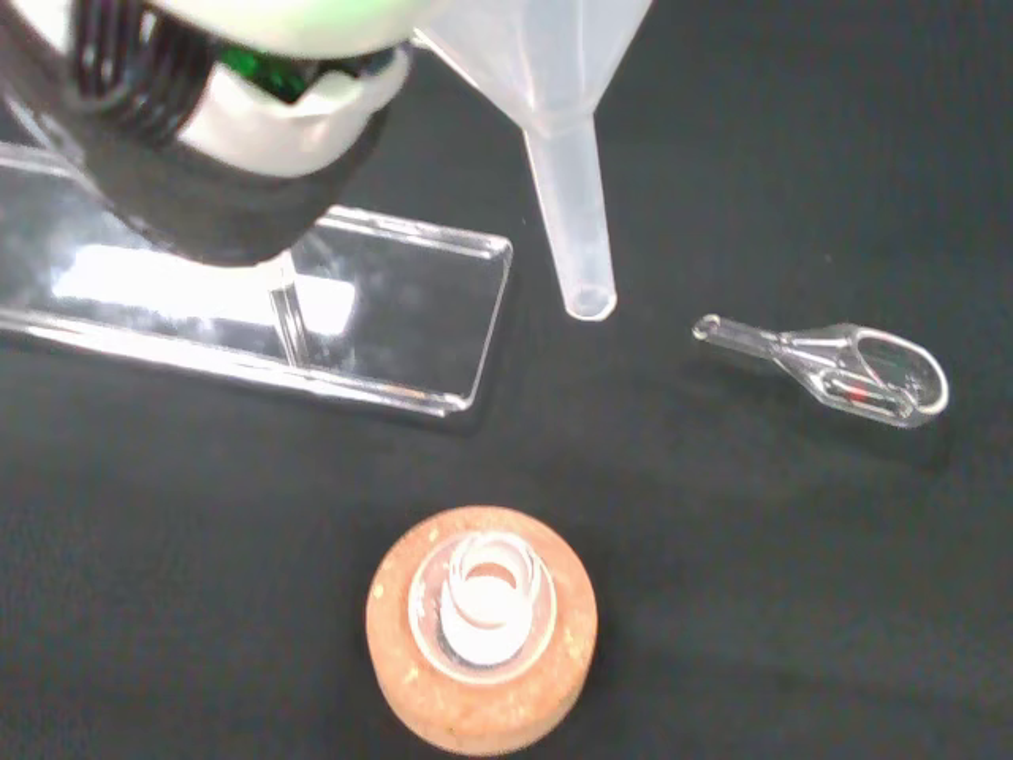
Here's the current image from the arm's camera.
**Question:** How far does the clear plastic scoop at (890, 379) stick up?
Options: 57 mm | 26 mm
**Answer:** 26 mm

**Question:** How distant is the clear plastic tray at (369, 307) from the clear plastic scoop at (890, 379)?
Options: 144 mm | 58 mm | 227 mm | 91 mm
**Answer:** 227 mm

